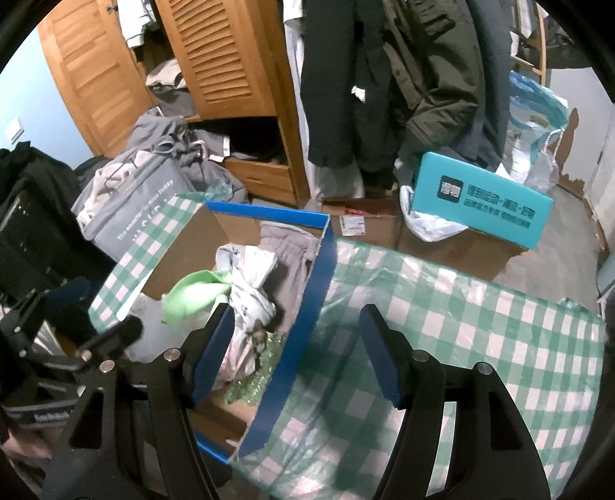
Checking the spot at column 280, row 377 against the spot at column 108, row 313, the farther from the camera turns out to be the spot at column 108, row 313.
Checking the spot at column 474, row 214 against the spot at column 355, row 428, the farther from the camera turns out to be the spot at column 474, row 214.
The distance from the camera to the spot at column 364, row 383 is 256 millimetres.
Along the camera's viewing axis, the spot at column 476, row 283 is 288 millimetres out.
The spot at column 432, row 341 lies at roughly 274 millimetres from the camera.
